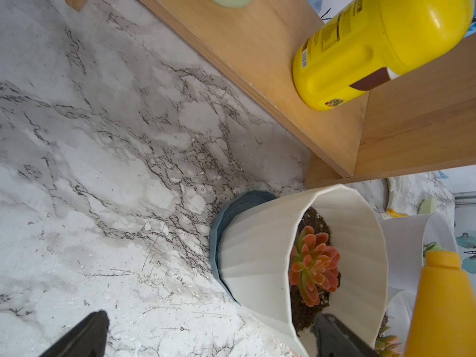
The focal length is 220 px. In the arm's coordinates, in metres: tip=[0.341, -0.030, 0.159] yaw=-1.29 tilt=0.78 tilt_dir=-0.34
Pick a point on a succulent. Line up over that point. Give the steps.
Succulent: pixel (315, 258)
Where the gripper would land: (138, 272)
Error right in the picture ≈ 0.122 m
Error up in the picture ≈ 0.016 m
Picture right, in the arm's axes = (cos(yaw), sin(yaw)) = (cos(-1.29), sin(-1.29)) = (0.277, -0.961)
Picture up, in the arm's axes = (-sin(yaw), cos(yaw)) = (0.961, 0.277)
Move = error right · picture right + error up · picture up = 0.122 · (0.277, -0.961) + 0.016 · (0.961, 0.277) = (0.049, -0.113) m
New position = tip + move = (0.341, -0.030) + (0.049, -0.113) = (0.390, -0.143) m
Distance to move = √(0.049² + (-0.113)²) = 0.123 m
Already lined up (within 0.02 m)? 0.123 ≥ 0.02, so no
